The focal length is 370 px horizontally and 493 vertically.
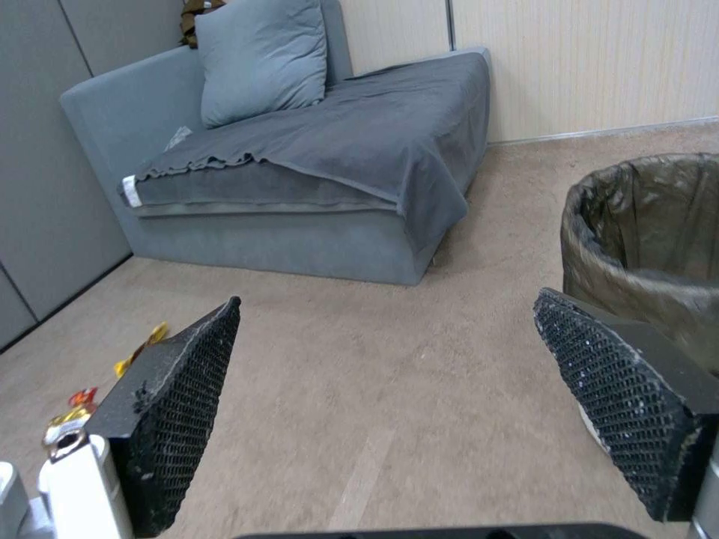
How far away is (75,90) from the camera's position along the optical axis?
50.85 inches

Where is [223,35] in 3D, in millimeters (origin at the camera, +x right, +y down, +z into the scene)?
(-533, -717, 1452)

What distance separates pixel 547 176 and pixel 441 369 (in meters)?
0.69

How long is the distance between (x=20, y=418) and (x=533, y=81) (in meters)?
1.68

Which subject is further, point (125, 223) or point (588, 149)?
point (125, 223)

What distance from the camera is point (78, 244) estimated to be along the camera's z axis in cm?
138.7

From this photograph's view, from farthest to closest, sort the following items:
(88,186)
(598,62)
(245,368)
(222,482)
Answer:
(88,186), (598,62), (245,368), (222,482)

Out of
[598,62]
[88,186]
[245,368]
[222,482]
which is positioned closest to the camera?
[222,482]

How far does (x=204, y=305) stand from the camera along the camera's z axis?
1.11 metres

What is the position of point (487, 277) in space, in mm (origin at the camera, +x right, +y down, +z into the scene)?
(300, 3, 854)

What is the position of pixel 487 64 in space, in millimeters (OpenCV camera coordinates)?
(451, -551, 1267)

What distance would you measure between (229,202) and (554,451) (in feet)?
3.04

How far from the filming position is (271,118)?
1.27 m

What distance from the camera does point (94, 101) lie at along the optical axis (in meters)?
1.33

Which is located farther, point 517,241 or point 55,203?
point 55,203

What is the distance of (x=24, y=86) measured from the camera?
4.057ft

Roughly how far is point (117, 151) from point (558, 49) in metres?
1.58

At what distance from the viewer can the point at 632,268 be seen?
0.54 meters

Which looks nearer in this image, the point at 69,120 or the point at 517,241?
the point at 517,241

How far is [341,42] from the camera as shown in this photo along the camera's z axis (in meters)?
1.47

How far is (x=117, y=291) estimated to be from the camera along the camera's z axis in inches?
52.82

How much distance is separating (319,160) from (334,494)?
1.750ft

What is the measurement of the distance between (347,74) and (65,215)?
1.13m
